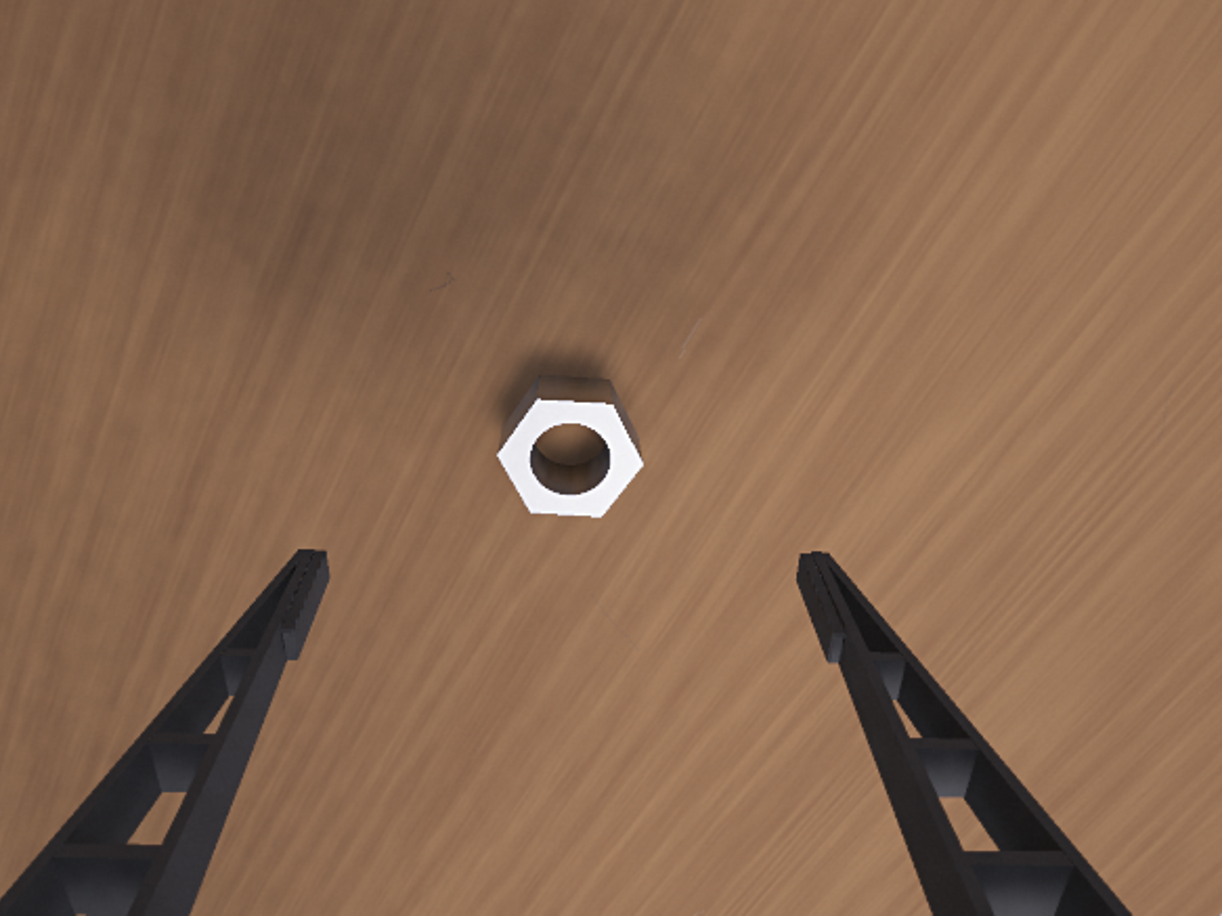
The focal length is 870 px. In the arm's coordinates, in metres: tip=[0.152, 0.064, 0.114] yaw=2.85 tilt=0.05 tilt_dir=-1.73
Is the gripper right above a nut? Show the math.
Nut: pixel (581, 478)
Where the gripper would land: (565, 412)
Offset right in the image ≈ 0.005 m
Offset up in the image ≈ -0.015 m
Image right, in the arm's axes = (cos(yaw), sin(yaw)) = (cos(2.85), sin(2.85)) = (-0.958, 0.287)
Image up, in the arm's axes = (-sin(yaw), cos(yaw)) = (-0.287, -0.958)
Move = offset right × image right + offset up × image up = 0.005 × (-0.958, 0.287) + (-0.015) × (-0.287, -0.958) = (0.000, 0.016) m
Goal = tip + move = (0.152, 0.064) + (0.000, 0.016) = (0.152, 0.080) m
Distance to move = √(0.000² + 0.016²) = 0.016 m
Lined up (within 0.02 m)? 0.016 < 0.02, so yes
